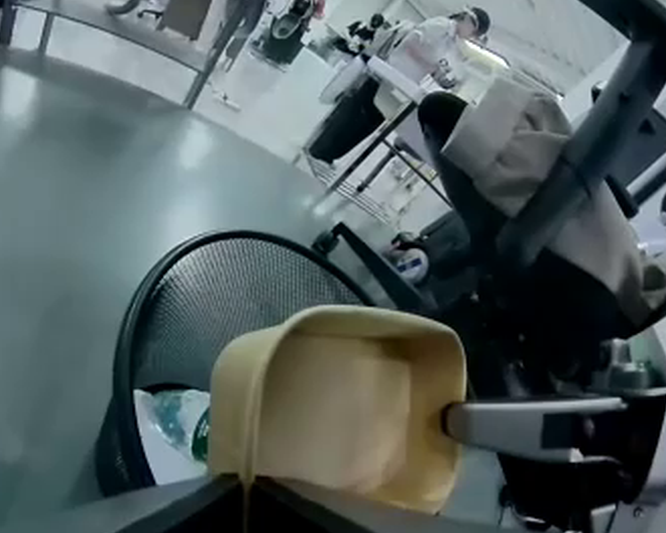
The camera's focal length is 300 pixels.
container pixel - (x=348, y=408)
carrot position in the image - Can't see any carrot.
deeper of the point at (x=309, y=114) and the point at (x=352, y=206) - The point at (x=309, y=114).
